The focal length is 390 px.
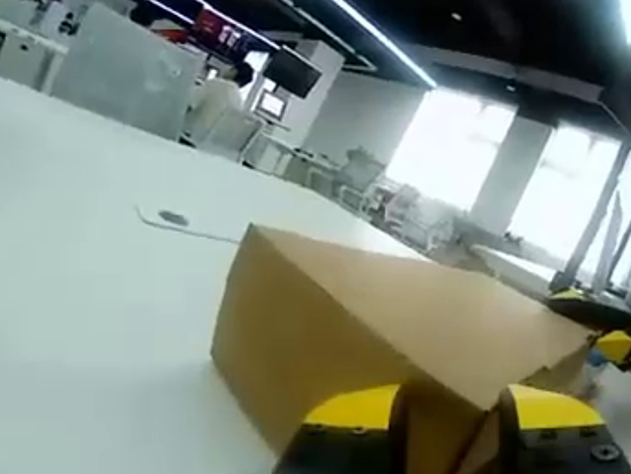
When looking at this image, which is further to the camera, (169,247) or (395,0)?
(395,0)

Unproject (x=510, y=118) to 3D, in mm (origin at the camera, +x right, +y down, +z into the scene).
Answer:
(2478, -1571, 4385)

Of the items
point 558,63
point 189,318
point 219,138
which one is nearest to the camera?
point 189,318

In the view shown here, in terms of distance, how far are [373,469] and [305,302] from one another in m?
0.110

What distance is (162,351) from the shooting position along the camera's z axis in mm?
285

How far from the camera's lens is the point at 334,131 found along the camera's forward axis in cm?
607.4

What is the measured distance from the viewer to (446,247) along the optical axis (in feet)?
13.935

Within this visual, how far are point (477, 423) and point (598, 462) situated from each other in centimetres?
5.4

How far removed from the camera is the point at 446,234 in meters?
4.405

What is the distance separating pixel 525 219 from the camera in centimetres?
412.7

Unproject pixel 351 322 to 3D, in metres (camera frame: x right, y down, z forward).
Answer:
(0.014, 0.035, 0.158)

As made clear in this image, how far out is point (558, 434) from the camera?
72mm

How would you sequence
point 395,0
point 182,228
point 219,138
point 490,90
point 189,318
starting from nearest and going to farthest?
point 189,318
point 182,228
point 219,138
point 395,0
point 490,90

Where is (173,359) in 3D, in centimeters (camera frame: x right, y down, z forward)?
(-11.9, 9.3, 28.3)

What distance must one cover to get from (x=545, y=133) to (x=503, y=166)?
71.0cm

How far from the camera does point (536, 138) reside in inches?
162.78

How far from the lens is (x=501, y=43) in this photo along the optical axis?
338.8 cm

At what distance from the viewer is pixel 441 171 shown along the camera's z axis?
16.114ft

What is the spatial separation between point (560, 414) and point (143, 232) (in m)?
0.494

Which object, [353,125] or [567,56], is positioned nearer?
[567,56]

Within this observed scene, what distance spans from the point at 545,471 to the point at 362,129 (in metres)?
5.959

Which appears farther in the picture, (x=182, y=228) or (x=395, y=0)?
(x=395, y=0)

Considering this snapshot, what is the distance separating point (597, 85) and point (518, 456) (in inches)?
177.40
